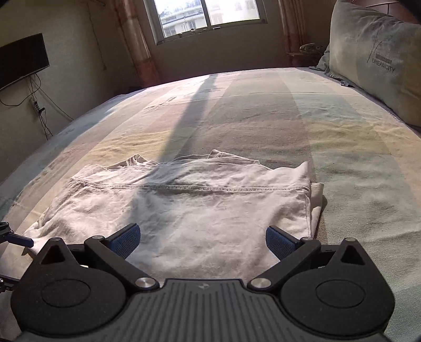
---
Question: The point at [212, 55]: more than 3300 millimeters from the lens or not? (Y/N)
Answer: N

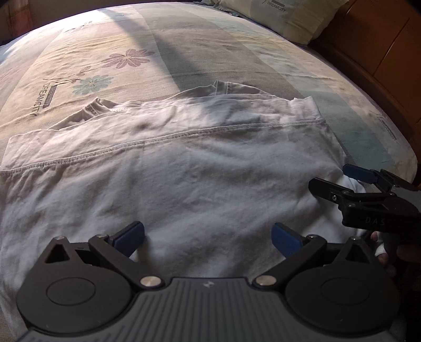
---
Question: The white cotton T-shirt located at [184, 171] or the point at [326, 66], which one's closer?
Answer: the white cotton T-shirt located at [184, 171]

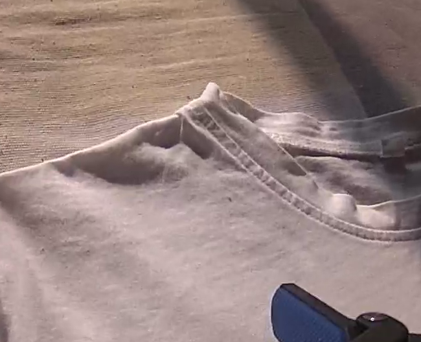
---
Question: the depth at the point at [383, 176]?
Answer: about 247 millimeters

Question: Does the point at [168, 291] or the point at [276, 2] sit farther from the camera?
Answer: the point at [276, 2]

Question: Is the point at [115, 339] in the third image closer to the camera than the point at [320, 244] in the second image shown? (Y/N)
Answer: N

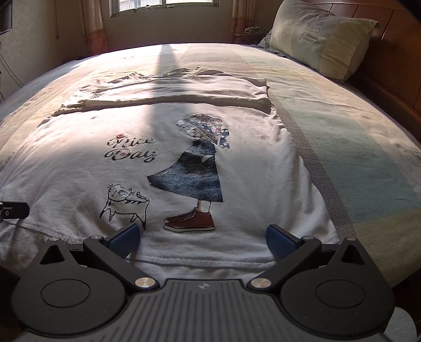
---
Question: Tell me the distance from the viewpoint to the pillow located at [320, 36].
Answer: about 514 millimeters

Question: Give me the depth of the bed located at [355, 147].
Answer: about 231 millimeters

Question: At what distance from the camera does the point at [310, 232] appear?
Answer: about 138 millimeters

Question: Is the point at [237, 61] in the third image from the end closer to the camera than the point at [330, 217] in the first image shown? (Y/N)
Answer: N

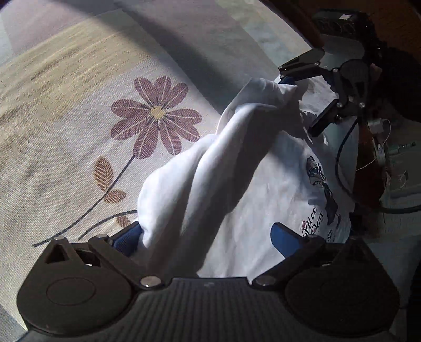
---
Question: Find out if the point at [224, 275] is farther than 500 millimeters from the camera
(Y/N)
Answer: N

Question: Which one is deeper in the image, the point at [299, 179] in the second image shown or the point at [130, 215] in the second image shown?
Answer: the point at [299, 179] in the second image shown

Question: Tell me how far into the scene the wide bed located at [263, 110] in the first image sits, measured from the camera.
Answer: about 449 millimeters

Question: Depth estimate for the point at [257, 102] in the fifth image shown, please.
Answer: about 227 millimeters

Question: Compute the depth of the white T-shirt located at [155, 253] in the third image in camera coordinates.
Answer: about 189 millimeters

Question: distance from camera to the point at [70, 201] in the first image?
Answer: about 322 millimeters

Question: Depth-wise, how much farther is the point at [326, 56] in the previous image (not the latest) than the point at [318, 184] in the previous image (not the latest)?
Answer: about 353 millimeters

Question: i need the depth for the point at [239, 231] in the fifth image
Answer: about 220 millimeters

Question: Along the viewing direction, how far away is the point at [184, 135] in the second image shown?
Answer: about 202 millimeters

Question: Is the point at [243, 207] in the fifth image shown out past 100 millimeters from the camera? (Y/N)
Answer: Y

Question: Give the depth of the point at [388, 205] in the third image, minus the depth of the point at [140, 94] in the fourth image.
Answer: -101 millimeters

